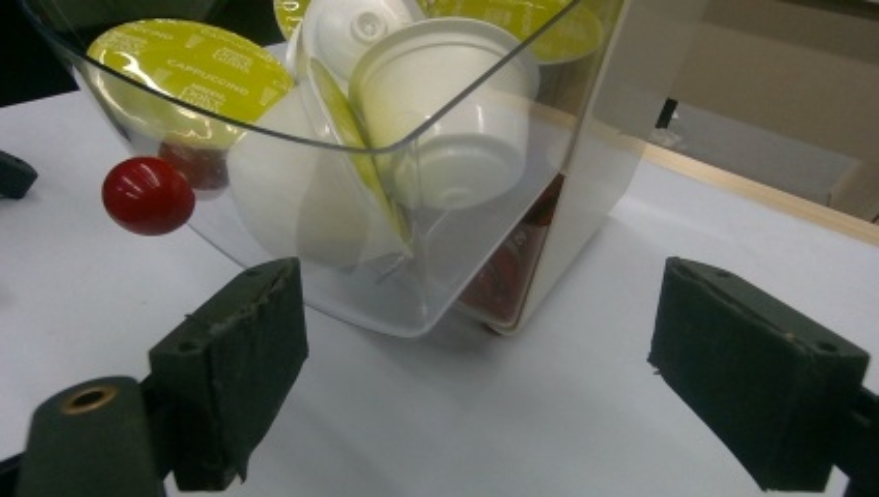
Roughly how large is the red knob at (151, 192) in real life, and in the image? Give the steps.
Actual size ≈ 1.7 cm
Edge pixels: (119, 225), (176, 168)
Size in pixels = √((176 − 119)² + (225 − 168)²) = 81 px
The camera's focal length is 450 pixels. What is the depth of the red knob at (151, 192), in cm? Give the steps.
Distance = focal length × actual size / size in pixels = 450 × 1.7 / 81 = 9.4 cm
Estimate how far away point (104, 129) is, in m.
0.337
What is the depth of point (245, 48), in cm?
13.6
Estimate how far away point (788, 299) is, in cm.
26.6
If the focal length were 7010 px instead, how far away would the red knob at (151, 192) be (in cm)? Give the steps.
Distance = focal length × actual size / size in pixels = 7010 × 1.7 / 81 = 147.1 cm
